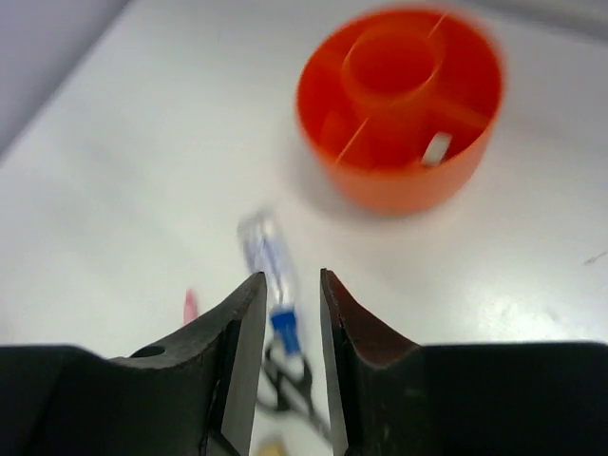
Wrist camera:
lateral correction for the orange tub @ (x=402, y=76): Right by 8 cm
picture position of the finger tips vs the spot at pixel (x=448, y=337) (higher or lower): Higher
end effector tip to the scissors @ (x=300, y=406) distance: 20 cm
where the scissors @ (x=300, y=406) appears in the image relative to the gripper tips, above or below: Below
